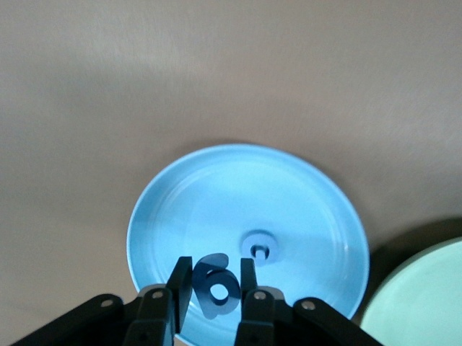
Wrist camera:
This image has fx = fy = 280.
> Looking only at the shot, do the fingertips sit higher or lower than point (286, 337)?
Higher.
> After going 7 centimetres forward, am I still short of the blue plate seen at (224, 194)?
Nope.
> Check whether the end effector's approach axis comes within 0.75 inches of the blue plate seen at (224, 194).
Nope.
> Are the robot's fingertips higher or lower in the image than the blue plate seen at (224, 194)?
Lower.
